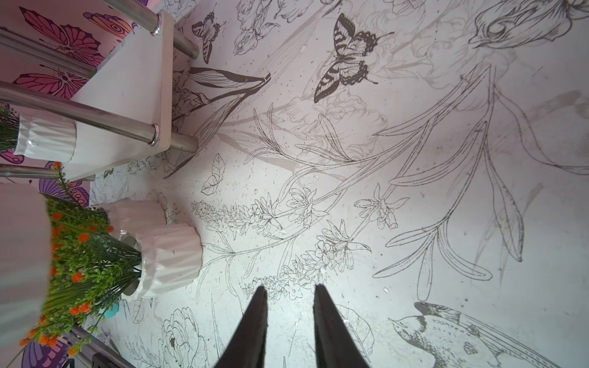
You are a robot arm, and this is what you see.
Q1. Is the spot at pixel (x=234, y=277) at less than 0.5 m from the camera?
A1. Yes

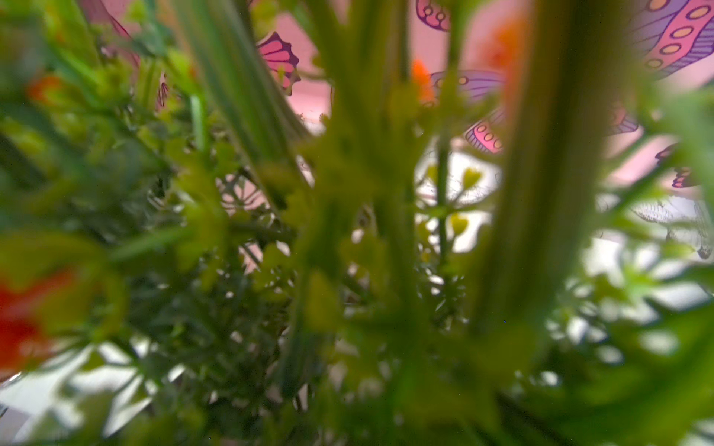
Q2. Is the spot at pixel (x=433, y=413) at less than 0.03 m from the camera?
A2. No

